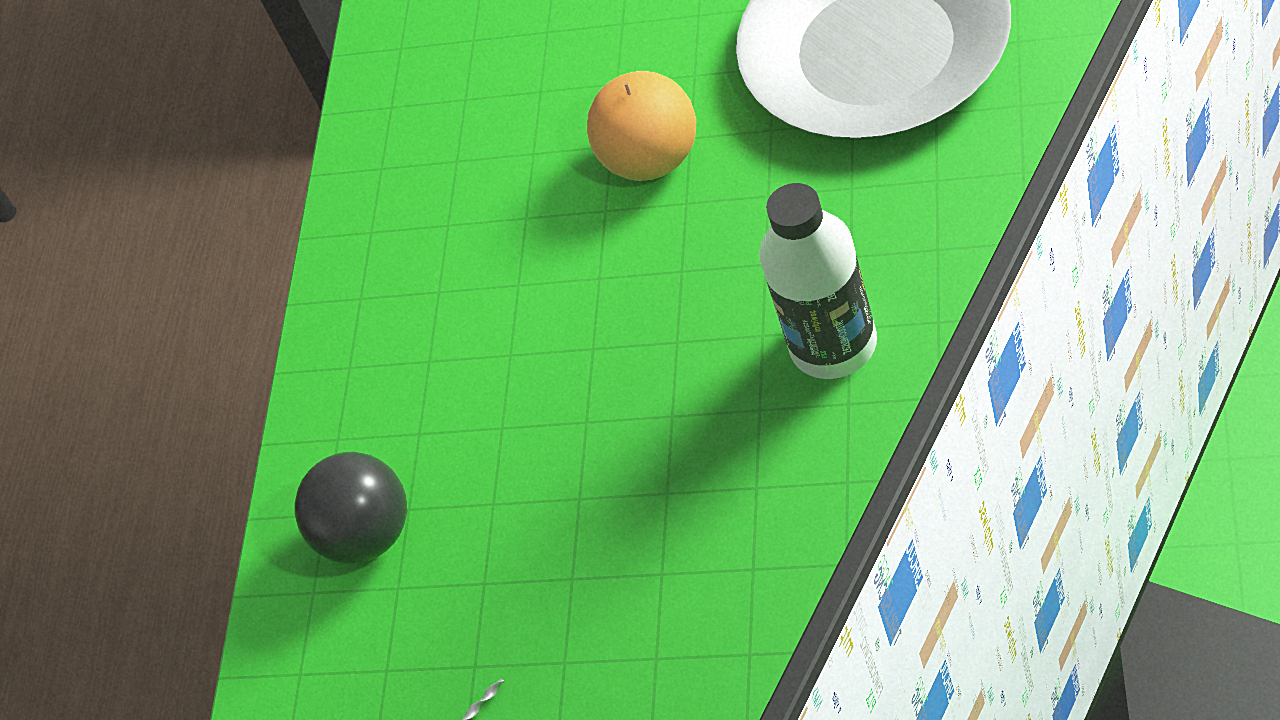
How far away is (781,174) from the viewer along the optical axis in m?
1.432

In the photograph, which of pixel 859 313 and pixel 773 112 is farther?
pixel 773 112

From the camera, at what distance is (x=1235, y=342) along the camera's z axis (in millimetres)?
1082

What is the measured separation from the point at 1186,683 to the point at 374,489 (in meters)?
0.471

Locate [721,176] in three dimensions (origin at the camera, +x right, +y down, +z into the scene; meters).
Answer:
(0.053, -0.119, 1.443)

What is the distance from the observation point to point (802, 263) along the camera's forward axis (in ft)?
4.108

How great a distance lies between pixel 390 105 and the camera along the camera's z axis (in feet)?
5.073

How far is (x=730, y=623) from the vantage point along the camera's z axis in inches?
49.71

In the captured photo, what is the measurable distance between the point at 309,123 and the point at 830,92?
138.2cm

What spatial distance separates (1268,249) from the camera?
1.089m

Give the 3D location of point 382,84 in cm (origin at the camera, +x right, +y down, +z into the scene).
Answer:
(-18.0, -19.3, 155.9)

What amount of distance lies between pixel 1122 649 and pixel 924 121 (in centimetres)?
38.1

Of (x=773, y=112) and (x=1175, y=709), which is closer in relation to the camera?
(x=1175, y=709)

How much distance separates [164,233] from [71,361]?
7.70 inches

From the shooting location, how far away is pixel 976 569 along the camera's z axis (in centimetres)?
79.5

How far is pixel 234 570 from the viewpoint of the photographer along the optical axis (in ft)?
7.836

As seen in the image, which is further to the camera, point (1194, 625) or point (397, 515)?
point (397, 515)
